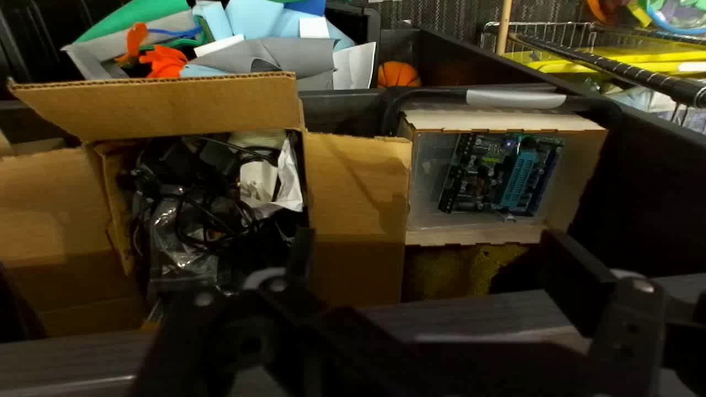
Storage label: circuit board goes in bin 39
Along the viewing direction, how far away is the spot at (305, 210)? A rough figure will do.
44cm.
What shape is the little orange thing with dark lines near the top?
Round, like a ball
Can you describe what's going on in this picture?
Two open cardboard boxes sit in dark bins, one filled with tangled black cables and plastic bags and the other showing a circuit board. Behind them are colourful sheets and a small orange ball, with a wire rack at the upper right. Dark gripper parts stretch across the bottom of the view.
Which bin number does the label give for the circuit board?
The label says the circuit board goes in bin 39.
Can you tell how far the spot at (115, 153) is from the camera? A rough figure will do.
41cm.
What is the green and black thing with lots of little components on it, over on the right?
It is an electronic circuit board.
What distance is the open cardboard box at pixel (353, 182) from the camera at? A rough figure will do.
40cm.
